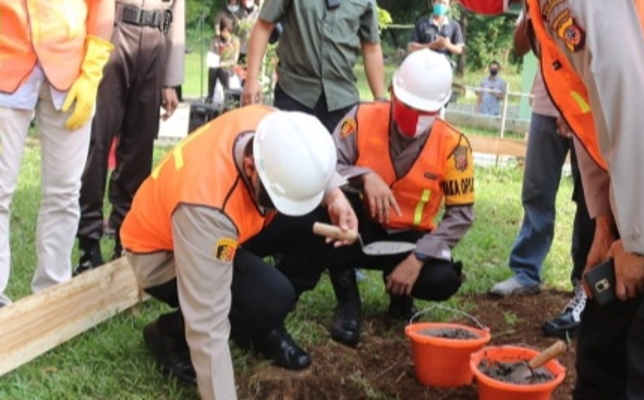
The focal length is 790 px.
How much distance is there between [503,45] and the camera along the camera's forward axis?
26443 mm

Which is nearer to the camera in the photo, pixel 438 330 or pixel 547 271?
pixel 438 330

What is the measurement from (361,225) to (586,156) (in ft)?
5.24

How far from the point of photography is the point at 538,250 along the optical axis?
4.37m

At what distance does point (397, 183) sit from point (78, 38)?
1.59 metres

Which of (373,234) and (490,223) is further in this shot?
(490,223)

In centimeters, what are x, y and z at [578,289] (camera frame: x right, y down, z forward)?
(127, 44, 381)

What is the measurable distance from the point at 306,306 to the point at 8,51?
181 cm

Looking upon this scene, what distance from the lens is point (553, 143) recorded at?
4.14m

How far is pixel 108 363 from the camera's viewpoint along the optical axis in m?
3.33

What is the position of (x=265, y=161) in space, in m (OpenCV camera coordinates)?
(-0.18, -0.13, 2.57)

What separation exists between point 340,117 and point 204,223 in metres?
2.31

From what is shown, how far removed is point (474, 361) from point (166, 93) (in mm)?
2642

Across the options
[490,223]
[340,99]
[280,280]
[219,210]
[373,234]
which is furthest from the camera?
[490,223]

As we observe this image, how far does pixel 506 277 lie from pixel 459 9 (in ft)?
58.9

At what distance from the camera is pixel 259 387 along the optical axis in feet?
10.7

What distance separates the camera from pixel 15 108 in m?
3.50

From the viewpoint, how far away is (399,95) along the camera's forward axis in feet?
11.8

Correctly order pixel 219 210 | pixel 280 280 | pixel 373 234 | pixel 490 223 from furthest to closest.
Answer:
1. pixel 490 223
2. pixel 373 234
3. pixel 280 280
4. pixel 219 210

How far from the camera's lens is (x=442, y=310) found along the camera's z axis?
166 inches

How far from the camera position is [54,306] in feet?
11.0

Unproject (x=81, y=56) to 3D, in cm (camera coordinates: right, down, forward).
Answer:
(-107, -64, 364)

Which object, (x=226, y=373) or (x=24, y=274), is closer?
(x=226, y=373)
